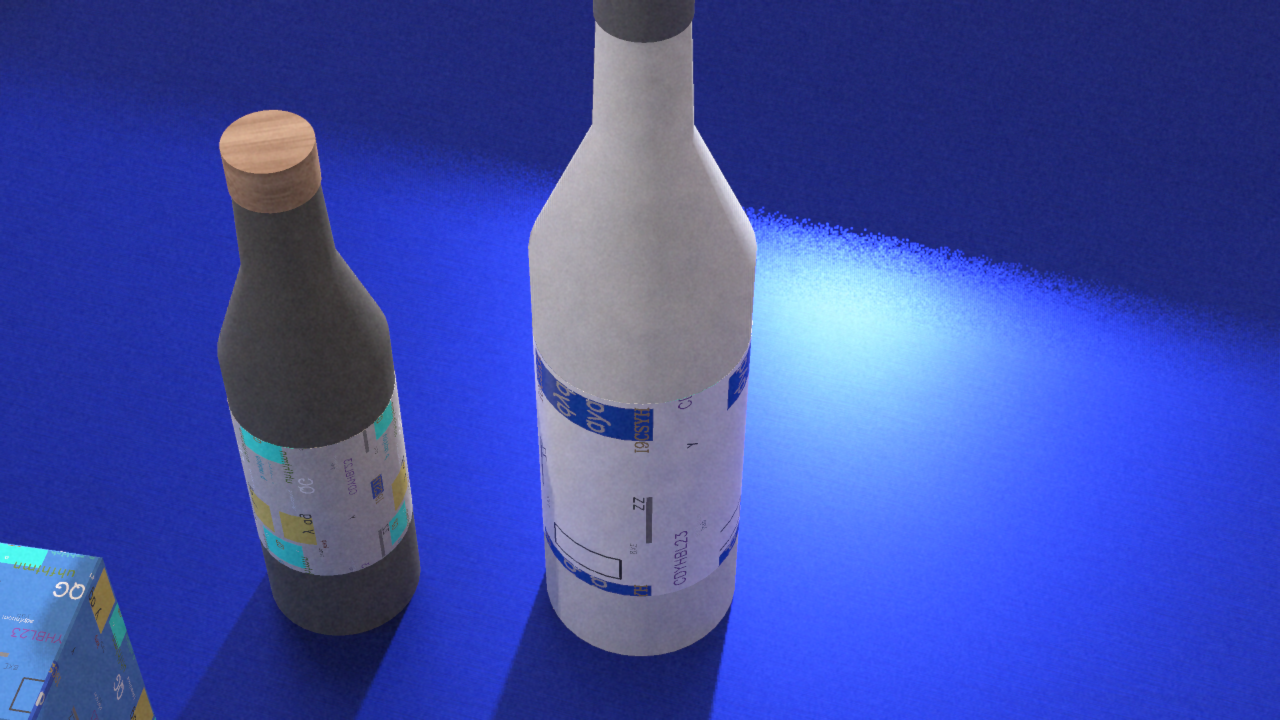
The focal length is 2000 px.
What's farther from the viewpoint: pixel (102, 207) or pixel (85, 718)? Pixel (102, 207)
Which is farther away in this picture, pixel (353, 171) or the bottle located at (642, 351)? Pixel (353, 171)
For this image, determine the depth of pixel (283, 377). 67.4 cm
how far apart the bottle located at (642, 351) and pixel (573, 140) 34.9 cm
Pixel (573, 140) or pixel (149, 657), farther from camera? Pixel (573, 140)
